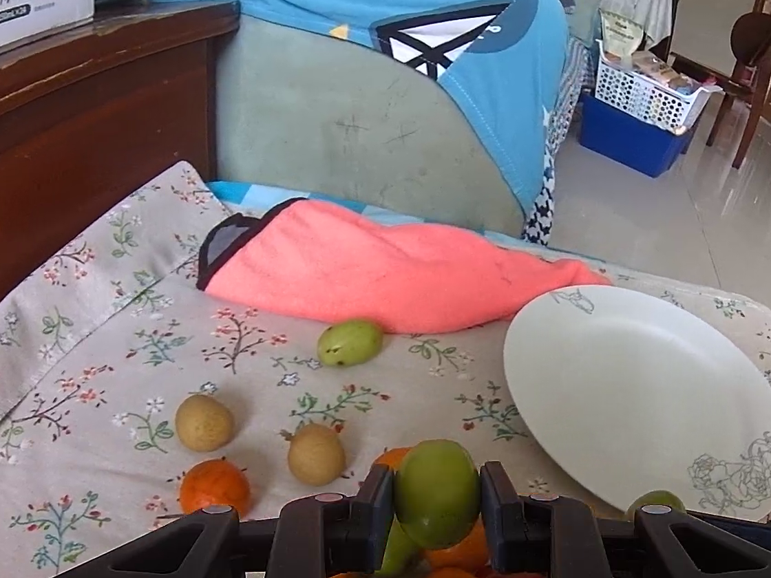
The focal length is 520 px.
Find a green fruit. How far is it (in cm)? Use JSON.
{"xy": [434, 479], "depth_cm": 13.5}
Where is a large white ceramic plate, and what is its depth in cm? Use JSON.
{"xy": [641, 399], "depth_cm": 30.5}
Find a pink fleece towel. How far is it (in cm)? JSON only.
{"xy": [316, 259], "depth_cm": 32.6}
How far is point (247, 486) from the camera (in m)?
0.205
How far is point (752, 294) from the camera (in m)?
1.144
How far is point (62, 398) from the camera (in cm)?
23.5
